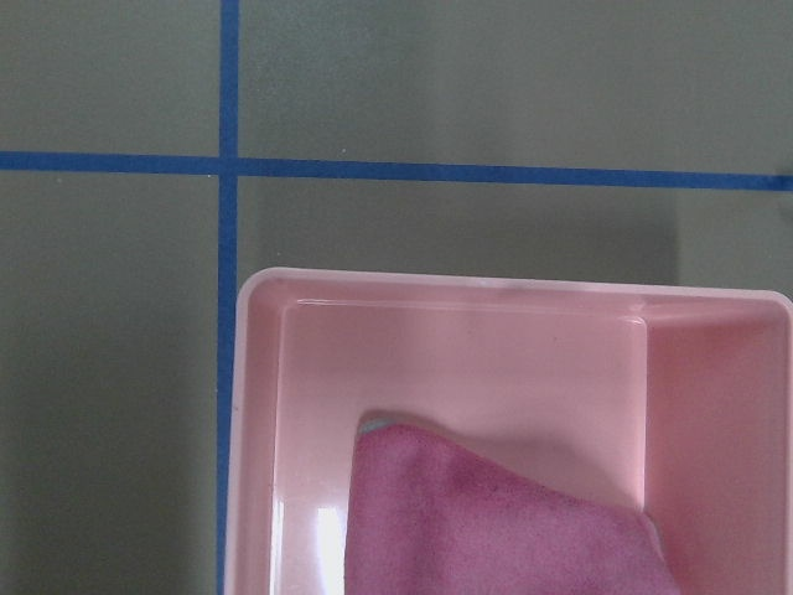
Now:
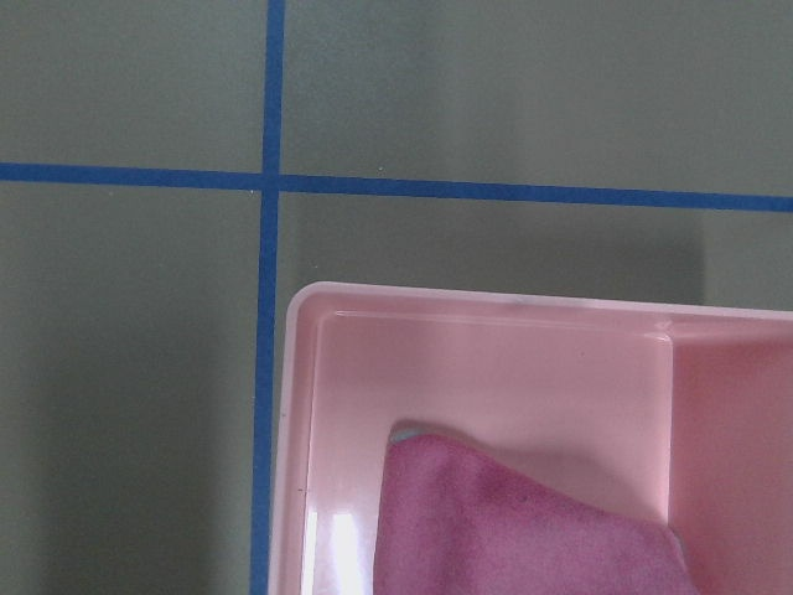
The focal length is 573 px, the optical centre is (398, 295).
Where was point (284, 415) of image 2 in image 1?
[236, 410]
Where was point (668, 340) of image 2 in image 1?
[642, 322]
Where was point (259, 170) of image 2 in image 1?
[216, 153]
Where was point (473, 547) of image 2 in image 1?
[445, 539]
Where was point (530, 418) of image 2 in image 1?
[503, 405]
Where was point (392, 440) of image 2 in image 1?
[360, 432]
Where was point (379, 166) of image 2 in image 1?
[343, 148]
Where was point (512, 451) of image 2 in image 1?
[485, 440]
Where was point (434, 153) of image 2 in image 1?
[399, 133]
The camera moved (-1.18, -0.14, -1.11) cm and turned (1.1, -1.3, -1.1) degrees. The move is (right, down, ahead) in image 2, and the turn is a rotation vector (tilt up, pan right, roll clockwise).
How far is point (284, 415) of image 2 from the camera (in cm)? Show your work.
In image 1: (236, 410)
Lens distortion: small
With the camera's turn undone = (236, 410) rotated by (-1.1, 1.3, 1.1) degrees = (247, 418)
Shift in x = 247 - 284 = -37 px
Pixels from centre = 247 - 398 = -151 px
Depth = (focal length * move right - pixels from centre * move ahead) / shift = (573 * (-1.18) - (-151) * (-1.11)) / (-37) = (-676.14 - 167.61) / (-37) = -843.75 / (-37) = 22.8 cm
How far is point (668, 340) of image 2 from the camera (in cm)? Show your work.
In image 1: (642, 322)
Lens distortion: small
With the camera's turn undone = (642, 322) rotated by (-1.1, 1.3, 1.1) degrees = (657, 338)
Shift in x = 657 - 668 = -11 px
Pixels from centre = 657 - 398 = 259 px
Depth = (focal length * move right - pixels from centre * move ahead) / shift = (573 * (-1.18) - 259 * (-1.11)) / (-11) = (-676.14 - (-287.49)) / (-11) = -388.65 / (-11) = 35.3 cm
